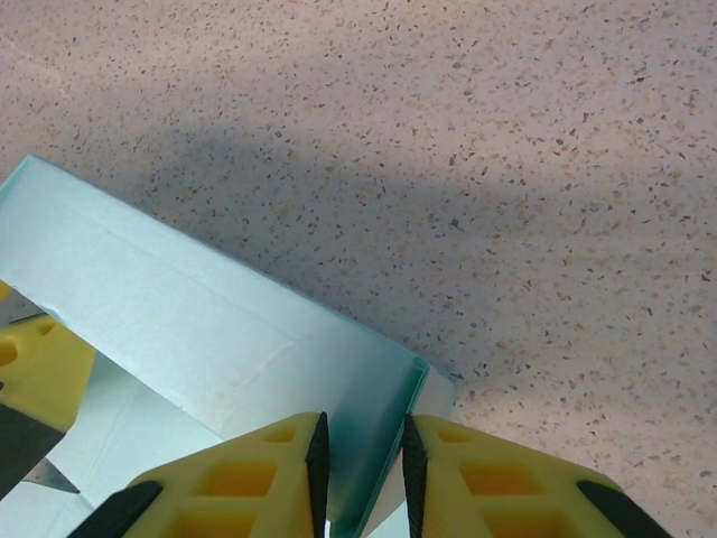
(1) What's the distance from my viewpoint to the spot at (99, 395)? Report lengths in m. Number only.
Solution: 0.222
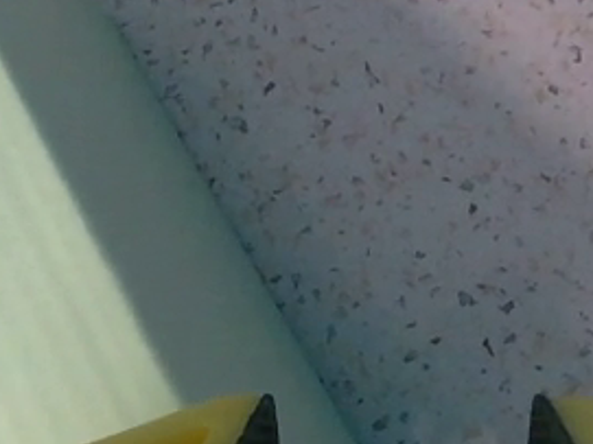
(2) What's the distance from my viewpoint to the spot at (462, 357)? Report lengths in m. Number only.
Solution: 0.200
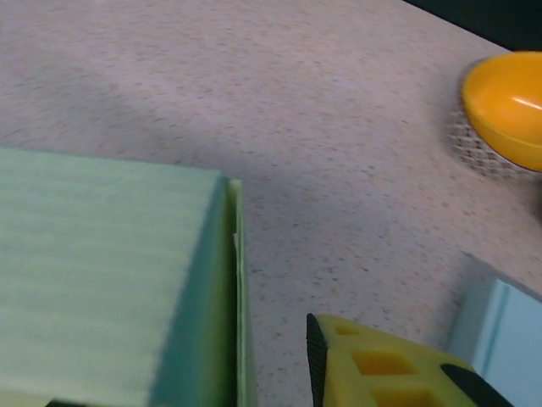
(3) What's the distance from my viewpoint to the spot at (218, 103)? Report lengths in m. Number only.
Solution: 0.313
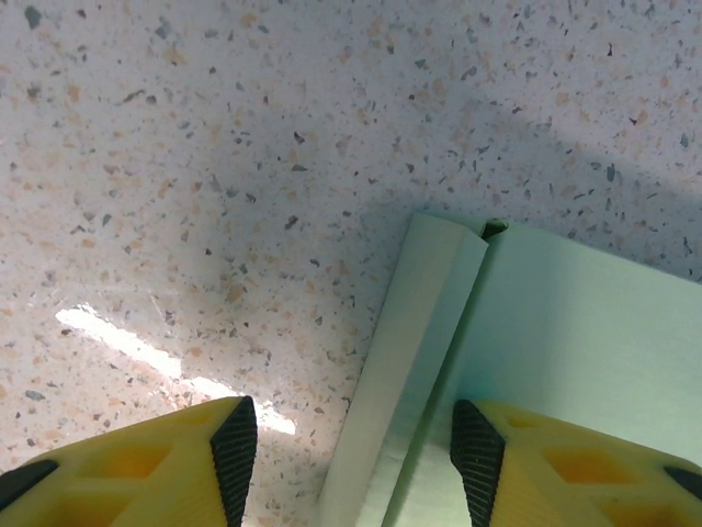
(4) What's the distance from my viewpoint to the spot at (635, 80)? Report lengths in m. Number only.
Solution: 0.123
